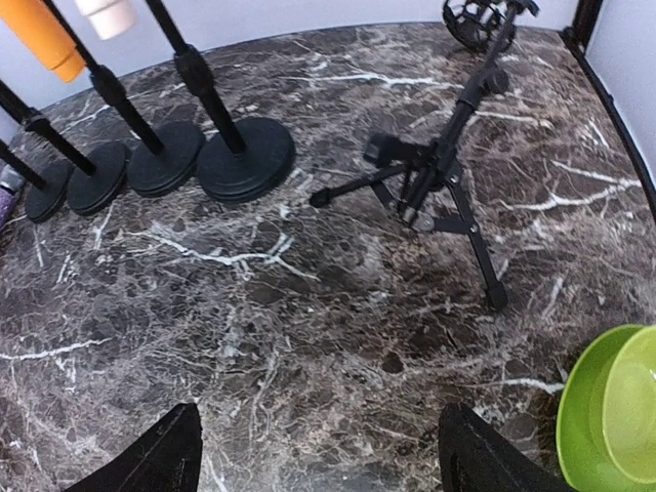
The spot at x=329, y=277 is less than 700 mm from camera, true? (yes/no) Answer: Yes
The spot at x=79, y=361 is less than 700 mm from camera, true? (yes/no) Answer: Yes
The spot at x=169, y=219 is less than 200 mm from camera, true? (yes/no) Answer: No
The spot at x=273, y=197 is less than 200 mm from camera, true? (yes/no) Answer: No
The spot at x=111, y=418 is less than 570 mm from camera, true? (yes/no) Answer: Yes
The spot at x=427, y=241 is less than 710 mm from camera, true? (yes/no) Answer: Yes
